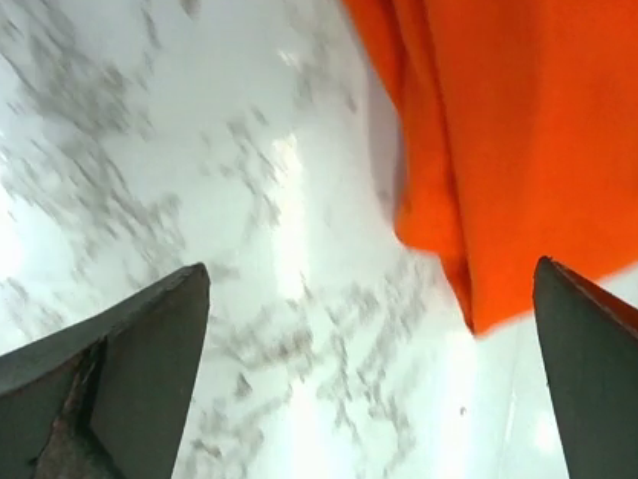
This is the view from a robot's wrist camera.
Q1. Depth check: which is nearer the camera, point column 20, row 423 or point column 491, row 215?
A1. point column 20, row 423

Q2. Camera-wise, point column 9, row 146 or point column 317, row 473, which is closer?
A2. point column 9, row 146

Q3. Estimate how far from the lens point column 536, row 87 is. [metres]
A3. 0.18

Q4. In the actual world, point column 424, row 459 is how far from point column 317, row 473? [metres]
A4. 0.06

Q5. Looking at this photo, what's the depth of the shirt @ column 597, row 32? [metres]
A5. 0.18

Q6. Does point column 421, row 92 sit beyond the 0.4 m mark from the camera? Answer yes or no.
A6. No.

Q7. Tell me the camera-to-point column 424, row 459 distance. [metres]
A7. 0.29

